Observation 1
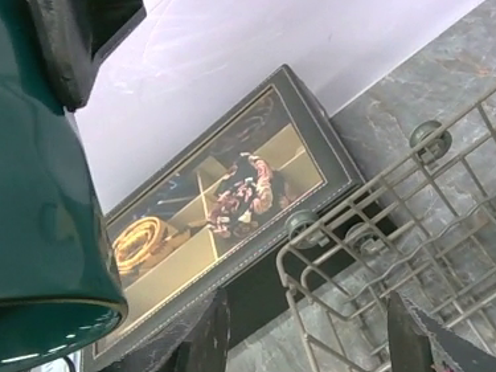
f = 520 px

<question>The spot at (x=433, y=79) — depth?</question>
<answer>554 millimetres</answer>
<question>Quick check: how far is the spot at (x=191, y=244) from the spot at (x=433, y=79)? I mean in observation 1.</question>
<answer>314 millimetres</answer>
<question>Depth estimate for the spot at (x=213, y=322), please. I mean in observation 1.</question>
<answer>122 millimetres</answer>
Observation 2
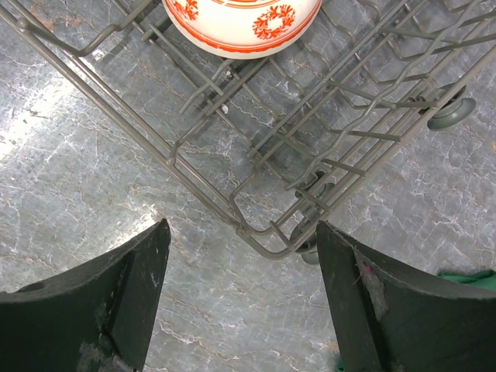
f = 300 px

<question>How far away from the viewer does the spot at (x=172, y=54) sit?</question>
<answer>226 millimetres</answer>
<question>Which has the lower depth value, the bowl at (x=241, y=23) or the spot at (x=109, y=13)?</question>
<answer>the bowl at (x=241, y=23)</answer>
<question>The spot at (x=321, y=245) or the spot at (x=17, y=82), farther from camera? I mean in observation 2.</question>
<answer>the spot at (x=17, y=82)</answer>
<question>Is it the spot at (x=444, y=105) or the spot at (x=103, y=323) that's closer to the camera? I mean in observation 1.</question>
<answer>the spot at (x=103, y=323)</answer>
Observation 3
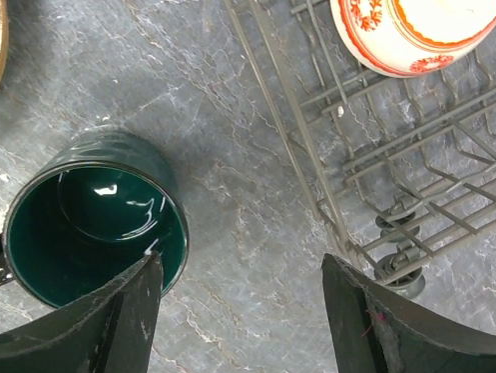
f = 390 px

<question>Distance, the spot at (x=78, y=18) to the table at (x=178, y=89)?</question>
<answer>70 millimetres</answer>
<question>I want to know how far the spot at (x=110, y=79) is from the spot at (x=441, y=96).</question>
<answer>240 millimetres</answer>
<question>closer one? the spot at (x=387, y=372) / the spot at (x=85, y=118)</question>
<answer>the spot at (x=387, y=372)</answer>
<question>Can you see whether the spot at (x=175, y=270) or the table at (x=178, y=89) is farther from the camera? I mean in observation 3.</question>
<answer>the table at (x=178, y=89)</answer>
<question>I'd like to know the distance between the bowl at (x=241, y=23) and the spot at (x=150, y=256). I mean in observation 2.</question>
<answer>141 millimetres</answer>
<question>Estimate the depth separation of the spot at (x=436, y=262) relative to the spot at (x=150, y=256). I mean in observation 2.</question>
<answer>211 millimetres</answer>
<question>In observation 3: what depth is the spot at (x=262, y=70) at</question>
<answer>267 millimetres</answer>
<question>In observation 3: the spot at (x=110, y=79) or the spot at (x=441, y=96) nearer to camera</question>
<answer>the spot at (x=110, y=79)</answer>
